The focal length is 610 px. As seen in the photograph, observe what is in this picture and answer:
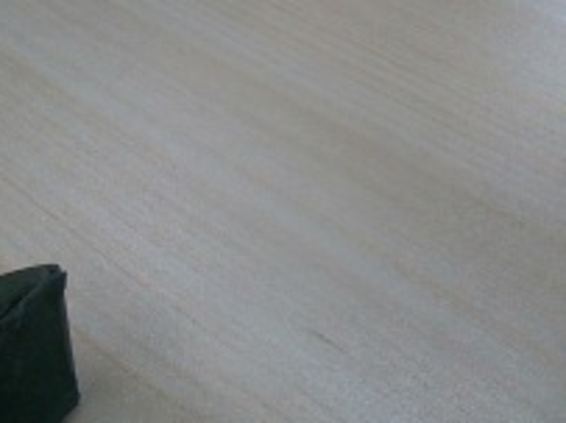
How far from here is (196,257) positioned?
109mm

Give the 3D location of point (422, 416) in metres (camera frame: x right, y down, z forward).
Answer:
(0.022, 0.032, 0.092)

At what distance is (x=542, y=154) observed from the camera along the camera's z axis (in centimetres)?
12.0

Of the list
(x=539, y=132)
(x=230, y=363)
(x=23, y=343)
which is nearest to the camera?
(x=23, y=343)

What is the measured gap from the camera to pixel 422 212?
4.45 inches

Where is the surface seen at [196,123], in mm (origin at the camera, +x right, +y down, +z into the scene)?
(-17, -18, 126)

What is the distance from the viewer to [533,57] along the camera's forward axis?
0.440 ft

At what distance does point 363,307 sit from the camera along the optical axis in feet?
0.337

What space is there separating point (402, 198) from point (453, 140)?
1.8 centimetres

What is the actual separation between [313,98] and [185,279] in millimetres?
48

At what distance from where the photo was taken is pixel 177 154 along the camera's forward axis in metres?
0.122

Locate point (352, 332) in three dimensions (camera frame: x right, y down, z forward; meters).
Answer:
(0.012, 0.020, 0.100)

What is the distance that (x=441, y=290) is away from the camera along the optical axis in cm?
10.4

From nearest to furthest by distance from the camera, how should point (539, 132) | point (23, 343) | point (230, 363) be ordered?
point (23, 343)
point (230, 363)
point (539, 132)

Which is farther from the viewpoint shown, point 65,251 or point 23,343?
point 65,251

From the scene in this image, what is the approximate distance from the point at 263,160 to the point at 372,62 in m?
0.035

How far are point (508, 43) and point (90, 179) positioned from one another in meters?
0.095

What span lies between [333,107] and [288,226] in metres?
0.031

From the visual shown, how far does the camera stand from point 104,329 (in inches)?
4.00

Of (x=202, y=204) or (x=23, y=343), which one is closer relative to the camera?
(x=23, y=343)

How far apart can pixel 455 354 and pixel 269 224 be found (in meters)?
0.040

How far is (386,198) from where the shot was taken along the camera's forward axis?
0.376ft

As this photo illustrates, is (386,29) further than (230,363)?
Yes
